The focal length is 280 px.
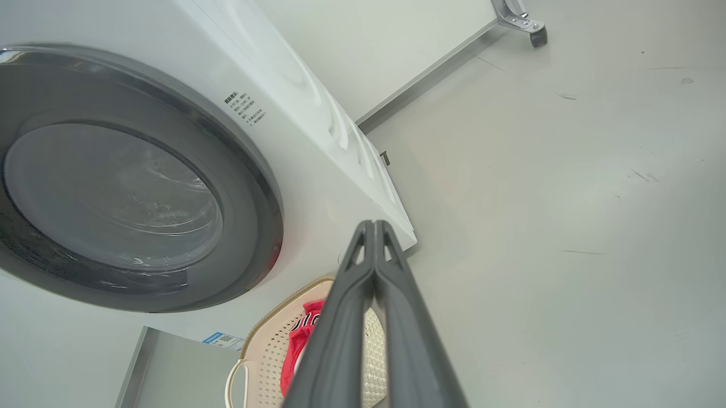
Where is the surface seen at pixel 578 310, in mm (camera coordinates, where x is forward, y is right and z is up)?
(396, 316, -156)

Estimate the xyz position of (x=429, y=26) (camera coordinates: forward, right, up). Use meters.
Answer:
(0.819, 0.200, 0.531)

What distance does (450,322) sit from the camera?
49.8cm

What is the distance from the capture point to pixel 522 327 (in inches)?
16.85

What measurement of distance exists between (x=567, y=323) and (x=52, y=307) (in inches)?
47.46

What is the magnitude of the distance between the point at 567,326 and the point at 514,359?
0.090m

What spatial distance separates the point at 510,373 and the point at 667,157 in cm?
43.1

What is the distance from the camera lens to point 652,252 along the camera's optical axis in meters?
0.381

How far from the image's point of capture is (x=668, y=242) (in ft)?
1.230

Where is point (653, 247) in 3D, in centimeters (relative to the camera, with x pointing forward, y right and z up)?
(38.4, 42.1, -6.3)

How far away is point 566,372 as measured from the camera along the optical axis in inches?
14.26

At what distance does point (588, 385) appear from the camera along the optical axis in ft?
1.114

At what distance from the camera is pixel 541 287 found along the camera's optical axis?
1.457 ft

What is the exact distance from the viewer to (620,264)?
397 millimetres

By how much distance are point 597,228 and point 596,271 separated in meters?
0.075

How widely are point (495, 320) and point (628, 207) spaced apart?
10.98 inches

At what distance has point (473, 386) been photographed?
42.1cm

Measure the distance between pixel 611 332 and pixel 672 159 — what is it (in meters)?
0.304
